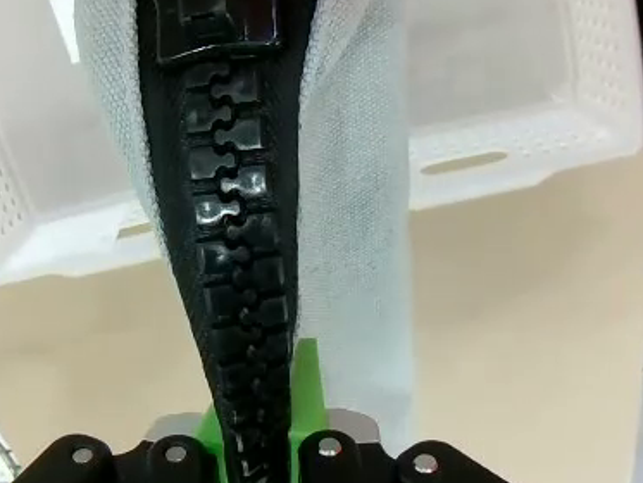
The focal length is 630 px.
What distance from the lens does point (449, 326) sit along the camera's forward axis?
0.469 meters

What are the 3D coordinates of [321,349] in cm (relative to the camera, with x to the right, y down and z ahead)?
(0.0, 2.8, 15.9)

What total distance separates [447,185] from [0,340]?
0.390 meters

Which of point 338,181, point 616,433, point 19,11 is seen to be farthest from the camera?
point 616,433

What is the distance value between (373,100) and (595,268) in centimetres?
37.5

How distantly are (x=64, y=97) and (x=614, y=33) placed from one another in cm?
35.1

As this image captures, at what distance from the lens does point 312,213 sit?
0.140 meters

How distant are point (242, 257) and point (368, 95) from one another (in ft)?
0.180

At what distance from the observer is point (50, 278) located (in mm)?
457

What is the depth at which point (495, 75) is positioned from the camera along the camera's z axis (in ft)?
1.255

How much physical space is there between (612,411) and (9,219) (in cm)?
52.1

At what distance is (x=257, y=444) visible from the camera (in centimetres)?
11.2

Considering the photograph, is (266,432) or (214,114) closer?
(214,114)

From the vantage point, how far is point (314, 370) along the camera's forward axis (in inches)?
5.07

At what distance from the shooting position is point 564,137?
14.03 inches

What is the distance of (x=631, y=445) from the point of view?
52.8cm

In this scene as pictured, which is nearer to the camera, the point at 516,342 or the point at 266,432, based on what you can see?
the point at 266,432

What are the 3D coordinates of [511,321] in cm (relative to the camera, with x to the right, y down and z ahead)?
(14.7, 6.3, 46.7)

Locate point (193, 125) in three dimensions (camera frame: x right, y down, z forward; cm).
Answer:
(-1.8, -1.6, 8.5)

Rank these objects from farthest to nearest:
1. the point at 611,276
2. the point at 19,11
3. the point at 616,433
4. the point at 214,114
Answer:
the point at 616,433 > the point at 611,276 > the point at 19,11 > the point at 214,114

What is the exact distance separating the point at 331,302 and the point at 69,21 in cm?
31.3

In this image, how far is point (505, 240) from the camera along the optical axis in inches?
17.19

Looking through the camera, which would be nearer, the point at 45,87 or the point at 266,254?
the point at 266,254
